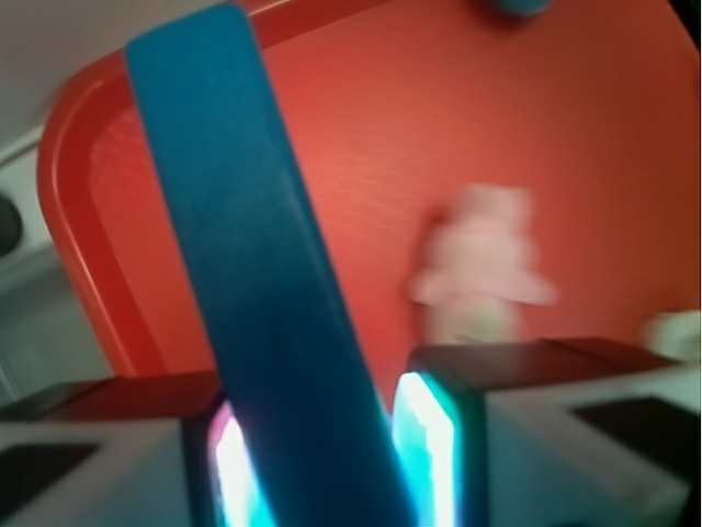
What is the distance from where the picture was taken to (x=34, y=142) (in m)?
0.16

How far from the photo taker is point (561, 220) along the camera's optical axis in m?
0.17

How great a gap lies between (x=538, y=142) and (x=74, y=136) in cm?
21.0

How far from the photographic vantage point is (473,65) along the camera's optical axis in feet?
0.53

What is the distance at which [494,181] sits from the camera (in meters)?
0.17

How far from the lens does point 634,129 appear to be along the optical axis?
169mm

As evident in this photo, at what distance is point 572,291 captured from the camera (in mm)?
178

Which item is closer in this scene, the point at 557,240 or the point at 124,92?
the point at 124,92

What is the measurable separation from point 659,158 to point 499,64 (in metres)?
0.10

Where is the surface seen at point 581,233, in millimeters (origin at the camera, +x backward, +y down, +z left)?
(-175, -18, -124)

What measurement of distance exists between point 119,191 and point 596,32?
24.3 centimetres

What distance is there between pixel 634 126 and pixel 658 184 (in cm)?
3.3

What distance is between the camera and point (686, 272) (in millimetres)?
181

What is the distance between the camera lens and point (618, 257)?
0.18 meters

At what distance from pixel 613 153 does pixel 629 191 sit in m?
0.02

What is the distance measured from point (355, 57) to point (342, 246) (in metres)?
0.09

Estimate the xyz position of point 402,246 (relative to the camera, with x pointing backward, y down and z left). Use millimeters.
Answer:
(-170, -11, -32)

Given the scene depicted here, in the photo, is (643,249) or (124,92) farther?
(643,249)

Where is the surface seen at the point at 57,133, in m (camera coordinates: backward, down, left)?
(-0.142, -0.057, 0.116)

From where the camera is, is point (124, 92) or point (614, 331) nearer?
point (124, 92)

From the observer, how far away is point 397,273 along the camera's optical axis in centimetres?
17.2
